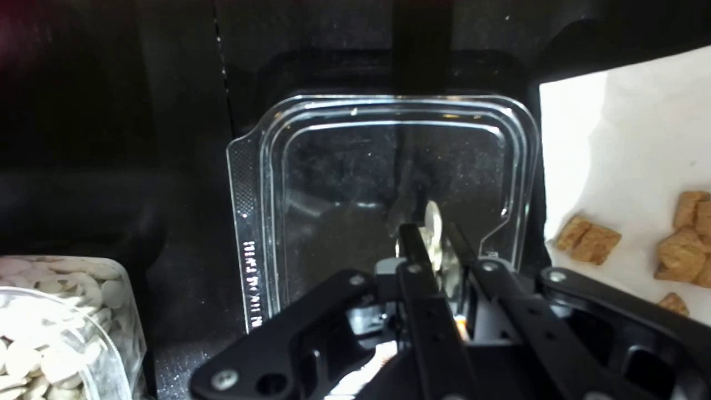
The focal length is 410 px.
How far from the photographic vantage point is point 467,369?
0.252 feet

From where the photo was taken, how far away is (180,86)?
0.17m

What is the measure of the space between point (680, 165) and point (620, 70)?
6.1 centimetres

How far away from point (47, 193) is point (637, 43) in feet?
0.89

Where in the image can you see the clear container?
(134, 336)

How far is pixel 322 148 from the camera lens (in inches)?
7.26

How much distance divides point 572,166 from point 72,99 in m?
0.23

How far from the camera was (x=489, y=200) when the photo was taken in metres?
0.20

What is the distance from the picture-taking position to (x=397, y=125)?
18.3 centimetres

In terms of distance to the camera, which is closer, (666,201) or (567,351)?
(567,351)

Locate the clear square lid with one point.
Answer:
[344,172]

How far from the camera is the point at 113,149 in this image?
17.8cm

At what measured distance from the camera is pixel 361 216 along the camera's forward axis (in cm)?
19.8

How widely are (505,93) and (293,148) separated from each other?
0.10 meters

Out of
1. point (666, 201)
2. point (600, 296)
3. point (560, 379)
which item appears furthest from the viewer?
point (666, 201)

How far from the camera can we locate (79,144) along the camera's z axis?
176mm

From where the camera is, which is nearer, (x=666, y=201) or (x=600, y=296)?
(x=600, y=296)

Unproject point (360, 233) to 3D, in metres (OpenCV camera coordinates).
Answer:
(0.001, 0.015, 0.201)

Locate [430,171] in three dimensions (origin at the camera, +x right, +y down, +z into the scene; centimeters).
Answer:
(3.4, -1.5, 19.2)
